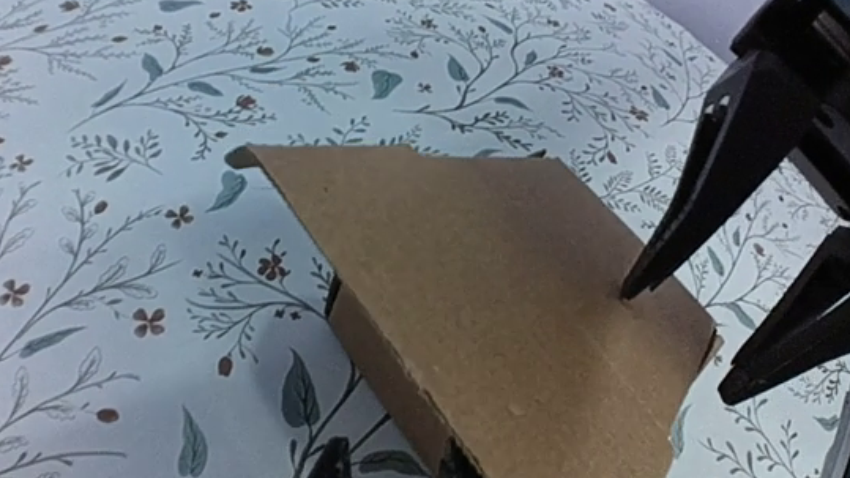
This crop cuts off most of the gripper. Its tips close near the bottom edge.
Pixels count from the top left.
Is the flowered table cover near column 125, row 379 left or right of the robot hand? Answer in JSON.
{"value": "left"}
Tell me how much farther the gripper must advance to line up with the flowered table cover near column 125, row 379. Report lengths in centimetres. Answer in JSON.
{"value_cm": 6.6}
